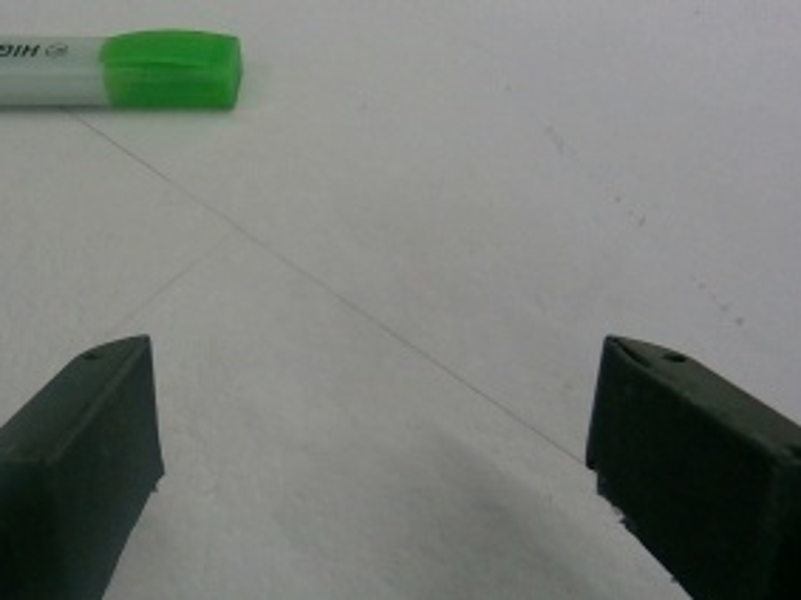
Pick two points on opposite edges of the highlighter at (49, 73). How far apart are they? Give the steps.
True size ≈ 2.2 cm
Edges: (49, 38), (49, 106)
Size in the image = 106 − 38 = 68 px
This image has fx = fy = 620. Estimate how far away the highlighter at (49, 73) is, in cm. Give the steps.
Distance from the camera = focal length × true size ÷ size in the image = 620 × 2.2 ÷ 68 = 20.1 cm
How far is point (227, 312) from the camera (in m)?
0.156
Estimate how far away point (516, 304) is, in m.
0.155
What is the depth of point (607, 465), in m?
0.094
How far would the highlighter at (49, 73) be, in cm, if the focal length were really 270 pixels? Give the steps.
Distance from the camera = focal length × true size ÷ size in the image = 270 × 2.2 ÷ 68 = 8.7 cm
